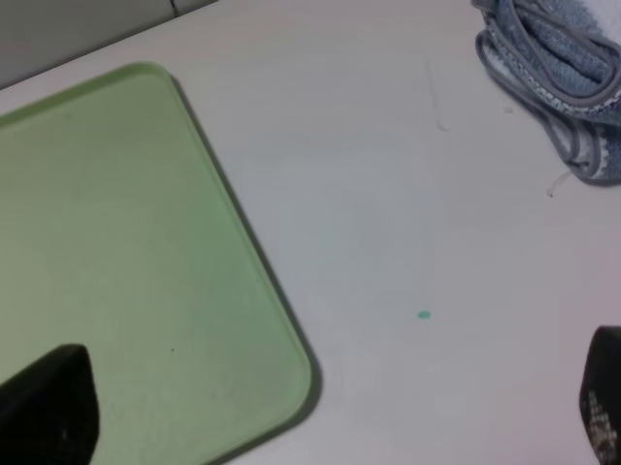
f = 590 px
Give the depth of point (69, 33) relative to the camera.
57.6 cm
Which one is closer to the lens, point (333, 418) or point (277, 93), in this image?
Point (333, 418)
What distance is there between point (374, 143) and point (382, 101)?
4.7 cm
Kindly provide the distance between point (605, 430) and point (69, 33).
60.6 cm
